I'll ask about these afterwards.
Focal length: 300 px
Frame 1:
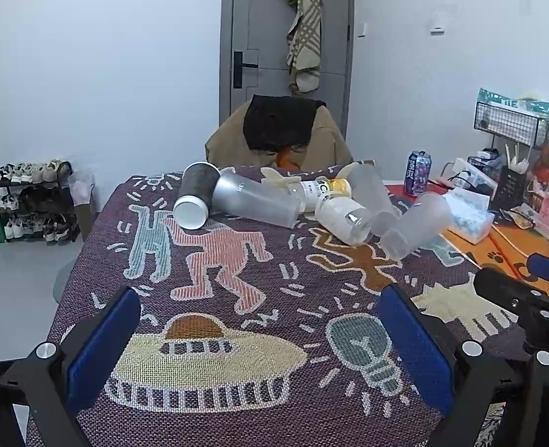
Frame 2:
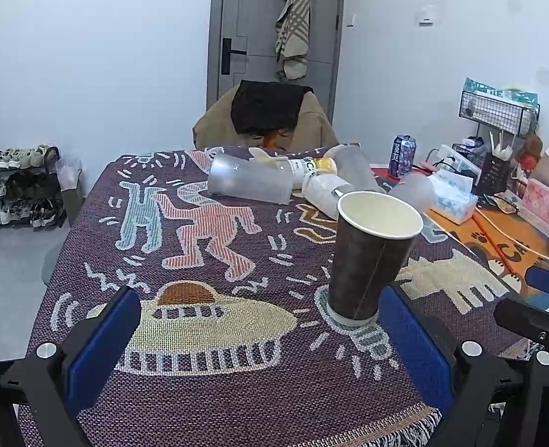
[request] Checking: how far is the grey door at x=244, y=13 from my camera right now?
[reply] 152.4 cm
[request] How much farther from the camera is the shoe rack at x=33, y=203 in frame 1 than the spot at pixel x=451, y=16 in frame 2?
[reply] 59.8 cm
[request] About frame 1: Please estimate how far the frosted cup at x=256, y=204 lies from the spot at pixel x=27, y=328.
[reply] 136.6 cm
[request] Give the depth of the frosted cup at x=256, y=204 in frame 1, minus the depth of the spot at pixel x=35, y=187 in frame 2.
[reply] -91.7 cm
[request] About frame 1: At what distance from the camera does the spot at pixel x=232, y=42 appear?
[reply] 158.2 cm
